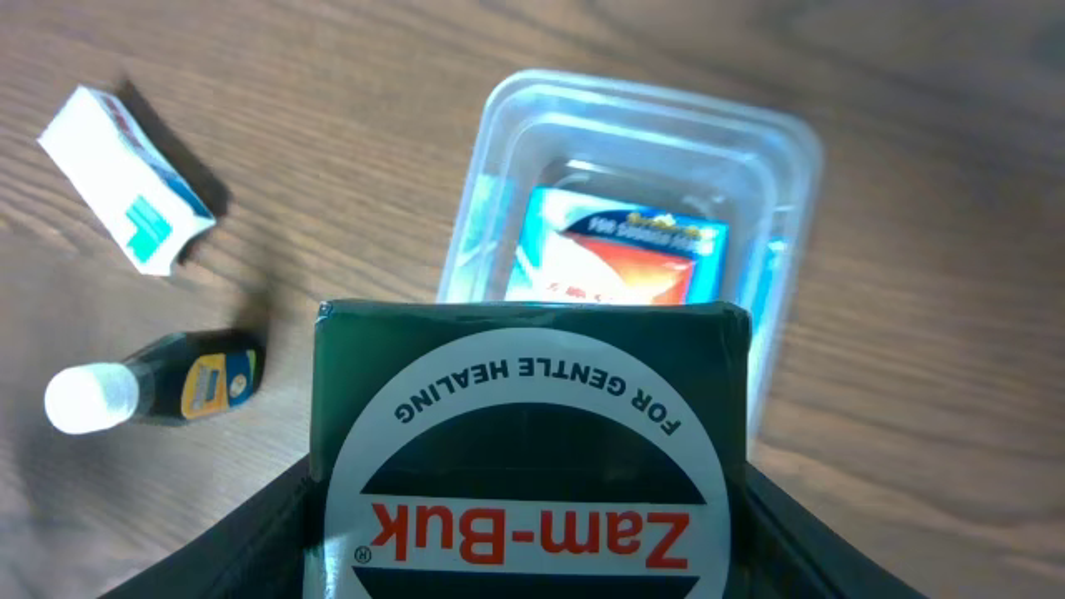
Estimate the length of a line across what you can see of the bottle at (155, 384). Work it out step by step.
Physical size ≈ 4.3 cm
Edge pixels: (144, 348), (169, 425)
Size in the image = √((169 - 144)² + (425 - 348)²) = 81 px
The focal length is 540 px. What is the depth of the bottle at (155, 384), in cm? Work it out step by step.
Distance from the camera = focal length × physical size / size in the image = 540 × 4.3 / 81 = 28.7 cm
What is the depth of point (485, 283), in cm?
32.3
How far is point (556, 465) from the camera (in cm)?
7.3
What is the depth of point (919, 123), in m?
0.280
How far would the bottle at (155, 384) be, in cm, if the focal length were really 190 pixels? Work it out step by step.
Distance from the camera = focal length × physical size / size in the image = 190 × 4.3 / 81 = 10.1 cm
